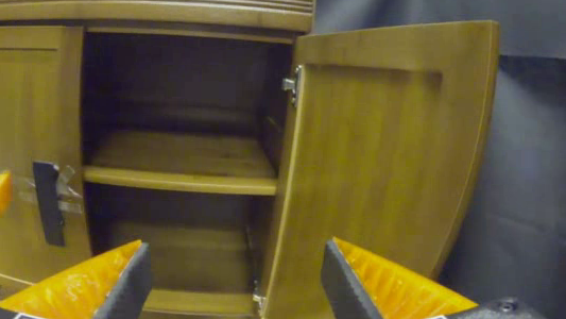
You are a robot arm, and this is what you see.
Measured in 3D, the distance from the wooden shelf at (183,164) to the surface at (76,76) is 0.213m.
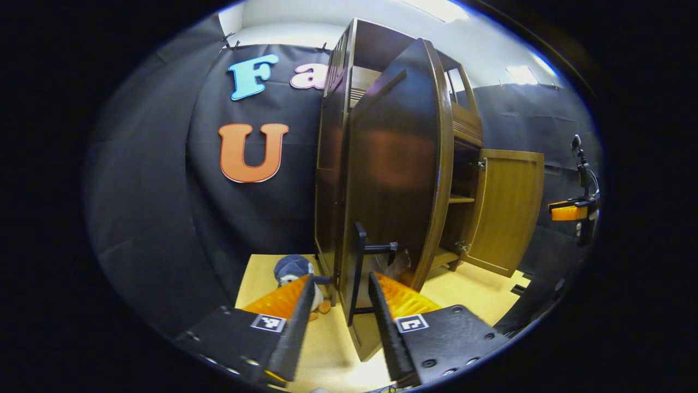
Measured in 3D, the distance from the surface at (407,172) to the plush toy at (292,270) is 0.325m.
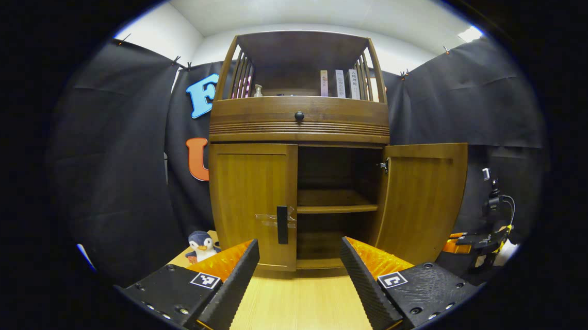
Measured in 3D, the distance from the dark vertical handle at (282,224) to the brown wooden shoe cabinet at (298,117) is 0.329m.
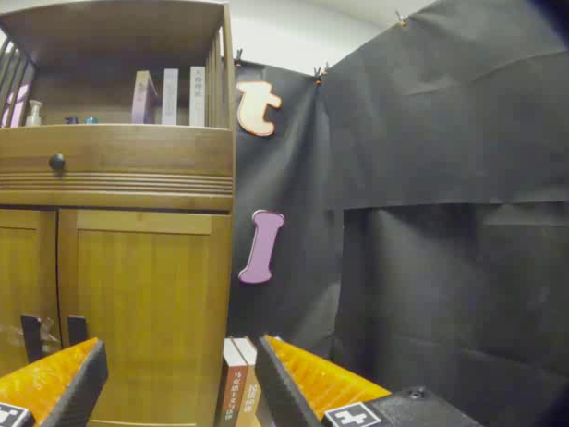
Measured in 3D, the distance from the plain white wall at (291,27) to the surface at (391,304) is 1.487m.
